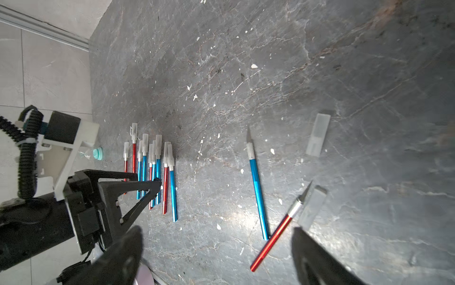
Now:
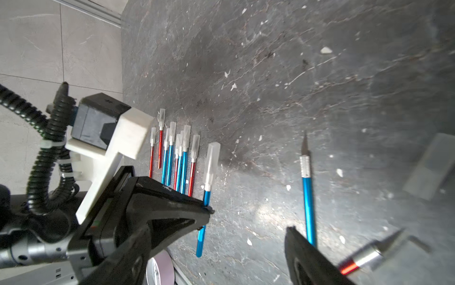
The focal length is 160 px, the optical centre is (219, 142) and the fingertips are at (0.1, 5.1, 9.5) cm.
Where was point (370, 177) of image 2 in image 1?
[290, 150]
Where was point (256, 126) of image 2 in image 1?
[214, 127]
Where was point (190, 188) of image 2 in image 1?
[165, 193]
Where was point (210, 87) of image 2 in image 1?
[176, 100]
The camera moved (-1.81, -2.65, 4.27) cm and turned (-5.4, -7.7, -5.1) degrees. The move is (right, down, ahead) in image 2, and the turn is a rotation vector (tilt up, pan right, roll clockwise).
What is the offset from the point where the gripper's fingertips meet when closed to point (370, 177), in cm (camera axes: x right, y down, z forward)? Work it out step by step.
Same point in image 1: (290, 150)
Lens distortion: small
Without the rotation = (290, 150) rotated by (5.4, 7.7, 5.1) degrees = (317, 143)
Disparity in x = 317 - 370 = -53 px
Pixels from centre = 317 - 219 = 98 px
Depth = (focal length * move right - pixels from centre * move ahead) / disparity = (160 * (-1.81) - 98 * 4.27) / (-53) = (-289.6 - 418.46) / (-53) = -708.06 / (-53) = 13.4 cm
Right of the camera: about 12.8 cm
Down from the camera: about 2.7 cm
From the fingertips = (right, down, depth) - fingertips = (12.8, 2.7, 13.4) - (0.1, 5.1, 9.5) = (12.7, -2.4, 3.9) cm
Between the fingers? no
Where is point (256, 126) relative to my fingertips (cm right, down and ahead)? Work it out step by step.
Same point in image 1: (214, 127)
Lens distortion: small
Without the rotation = (214, 127) rotated by (5.4, 7.7, 5.1) degrees = (238, 112)
Disparity in x = 238 - 256 = -18 px
Pixels from centre = 238 - 219 = 19 px
Depth = (focal length * move right - pixels from centre * move ahead) / disparity = (160 * (-1.81) - 19 * 4.27) / (-18) = (-289.6 - 81.13) / (-18) = -370.73 / (-18) = 20.6 cm
Right of the camera: about 4.8 cm
Down from the camera: about -1.9 cm
From the fingertips = (right, down, depth) - fingertips = (4.8, -1.9, 20.6) - (0.1, 5.1, 9.5) = (4.7, -7.0, 11.1) cm
Between the fingers? no
